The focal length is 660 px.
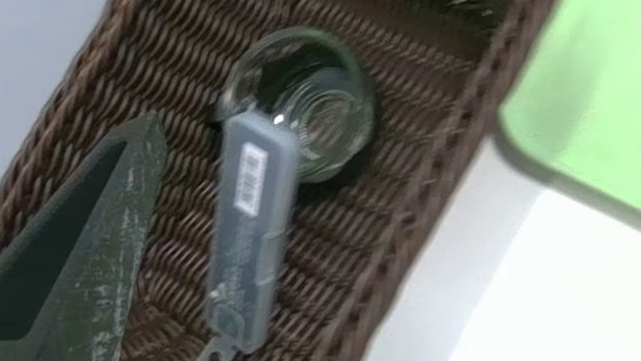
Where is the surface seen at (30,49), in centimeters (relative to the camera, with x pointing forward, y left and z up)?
(31.1, 13.5, 6.1)

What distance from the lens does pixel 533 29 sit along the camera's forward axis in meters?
0.240

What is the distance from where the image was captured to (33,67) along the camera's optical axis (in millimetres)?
317

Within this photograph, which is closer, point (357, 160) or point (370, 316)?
point (370, 316)

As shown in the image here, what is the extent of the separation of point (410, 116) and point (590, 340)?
14.2cm

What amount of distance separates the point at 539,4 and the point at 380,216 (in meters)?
0.144

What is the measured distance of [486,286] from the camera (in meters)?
0.325

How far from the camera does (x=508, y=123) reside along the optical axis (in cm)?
32.8

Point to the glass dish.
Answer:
[304,105]

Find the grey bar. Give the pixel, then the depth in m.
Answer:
(254, 231), 0.308 m

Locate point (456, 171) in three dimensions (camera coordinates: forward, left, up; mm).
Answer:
(240, -51, 3)

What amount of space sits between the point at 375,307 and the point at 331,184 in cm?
12.6

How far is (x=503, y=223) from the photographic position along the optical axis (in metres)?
0.328

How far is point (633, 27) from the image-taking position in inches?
12.43

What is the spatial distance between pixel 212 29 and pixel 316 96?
71 millimetres

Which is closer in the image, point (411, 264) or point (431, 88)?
point (411, 264)

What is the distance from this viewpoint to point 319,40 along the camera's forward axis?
1.052 feet

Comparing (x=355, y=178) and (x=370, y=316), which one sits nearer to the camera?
(x=370, y=316)

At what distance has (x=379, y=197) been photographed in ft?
1.142
